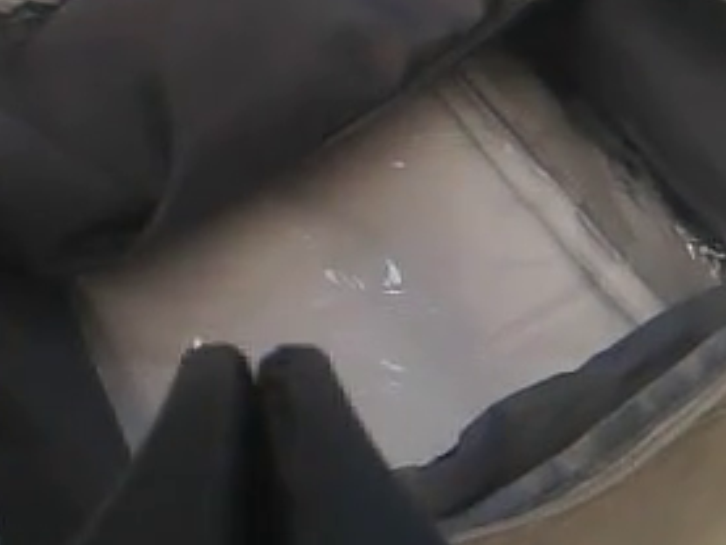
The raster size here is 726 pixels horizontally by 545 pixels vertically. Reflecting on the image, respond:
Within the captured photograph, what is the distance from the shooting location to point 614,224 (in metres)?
0.522

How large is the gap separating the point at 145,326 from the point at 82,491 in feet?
0.455

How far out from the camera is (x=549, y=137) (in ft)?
1.811

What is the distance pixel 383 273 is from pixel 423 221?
0.030m

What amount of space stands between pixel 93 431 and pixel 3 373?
0.115 feet

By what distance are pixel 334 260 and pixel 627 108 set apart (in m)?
0.134

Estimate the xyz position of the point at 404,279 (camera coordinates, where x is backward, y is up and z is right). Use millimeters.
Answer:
(-518, -2, 16)

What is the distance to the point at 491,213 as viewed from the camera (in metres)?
0.534

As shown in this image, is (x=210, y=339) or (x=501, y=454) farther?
(x=210, y=339)

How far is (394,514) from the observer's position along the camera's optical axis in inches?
3.56

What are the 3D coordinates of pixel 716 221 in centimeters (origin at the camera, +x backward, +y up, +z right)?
(-51.0, 2.1, 13.3)

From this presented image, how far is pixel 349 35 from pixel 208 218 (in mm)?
107

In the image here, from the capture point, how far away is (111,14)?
1.714 feet

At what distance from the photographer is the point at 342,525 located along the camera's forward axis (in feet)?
0.289

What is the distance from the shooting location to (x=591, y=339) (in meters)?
0.495

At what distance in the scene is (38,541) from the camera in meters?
0.341

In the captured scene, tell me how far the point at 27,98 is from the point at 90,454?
174 millimetres

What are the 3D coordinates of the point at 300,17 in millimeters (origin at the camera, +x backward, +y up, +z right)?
(-486, 97, -23)

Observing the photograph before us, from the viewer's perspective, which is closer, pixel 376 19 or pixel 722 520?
pixel 722 520

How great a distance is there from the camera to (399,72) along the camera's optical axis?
1.617 feet
